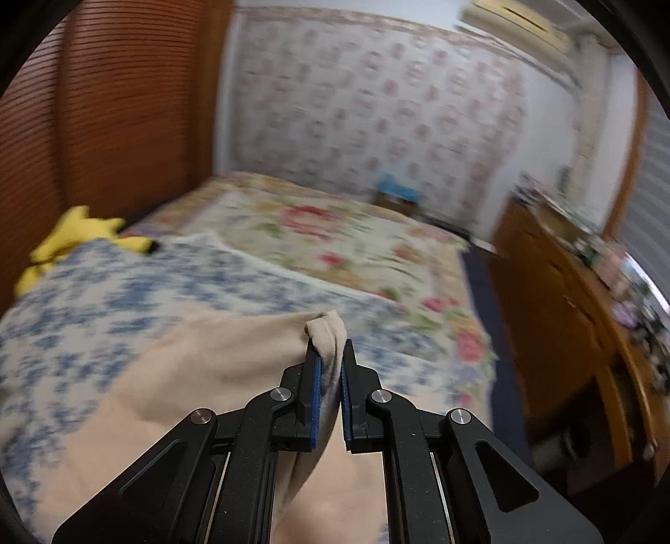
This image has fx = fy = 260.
Operator: How far away does the beige garment at <326, 334> sit from the point where this was shot? A rough figure will do.
Robot: I'd say 4 inches.
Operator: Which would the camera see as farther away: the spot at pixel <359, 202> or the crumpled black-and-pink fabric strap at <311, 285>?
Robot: I can't spot any crumpled black-and-pink fabric strap.
